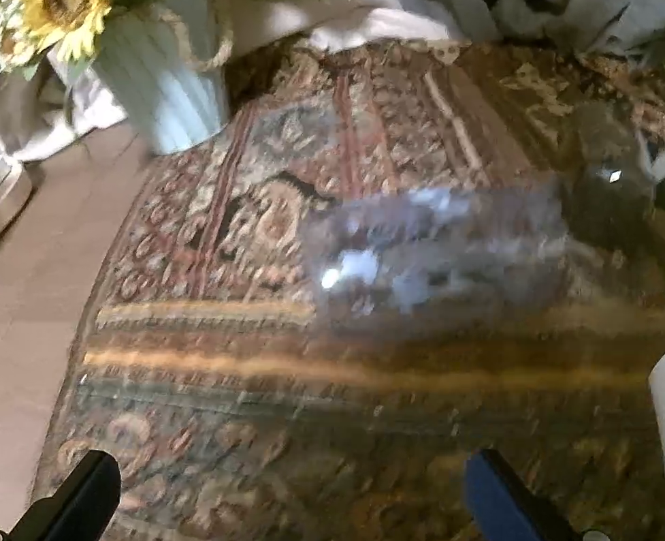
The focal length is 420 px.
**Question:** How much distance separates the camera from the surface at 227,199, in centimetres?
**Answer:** That's 33 cm.

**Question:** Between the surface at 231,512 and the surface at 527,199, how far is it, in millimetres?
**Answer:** About 204 mm.

